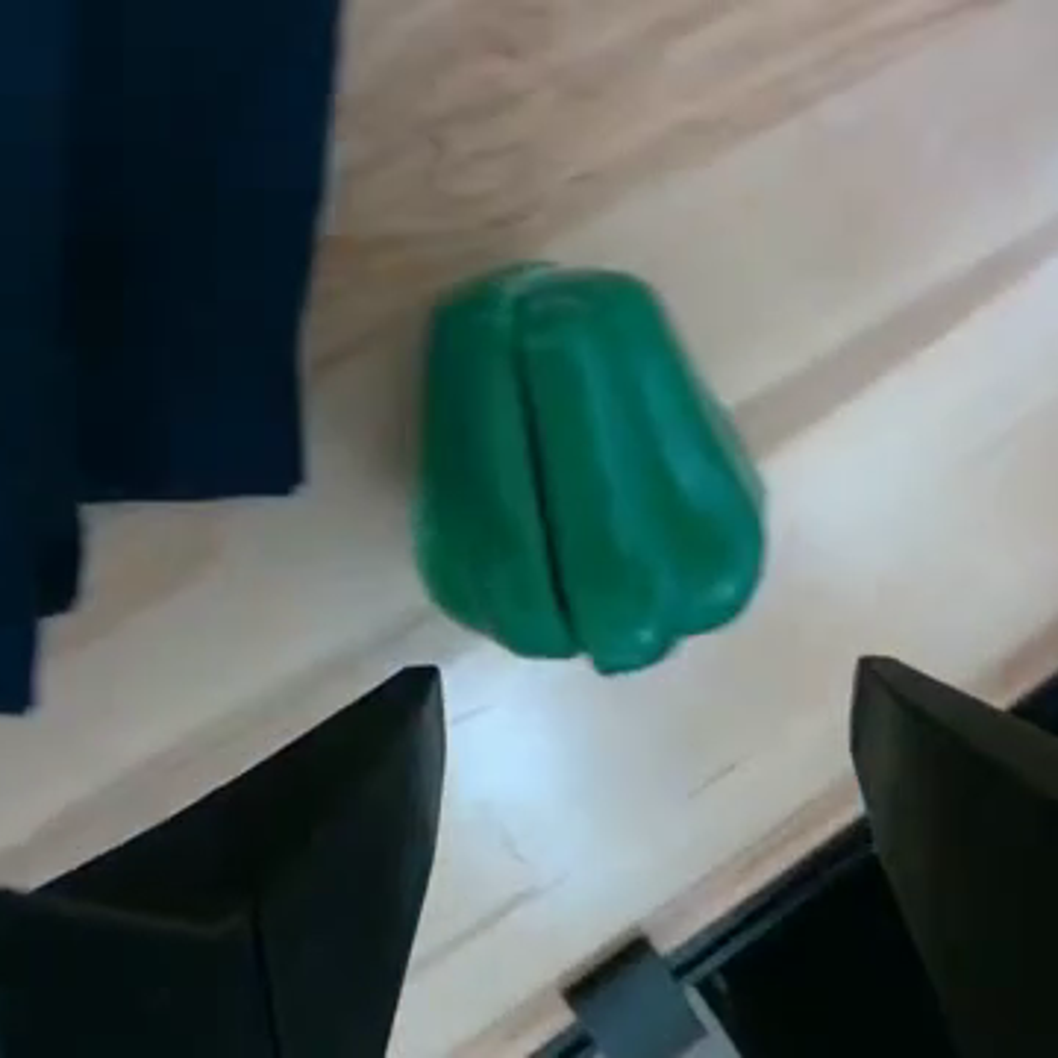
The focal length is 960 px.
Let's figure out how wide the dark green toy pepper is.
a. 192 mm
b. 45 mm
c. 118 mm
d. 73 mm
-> b. 45 mm
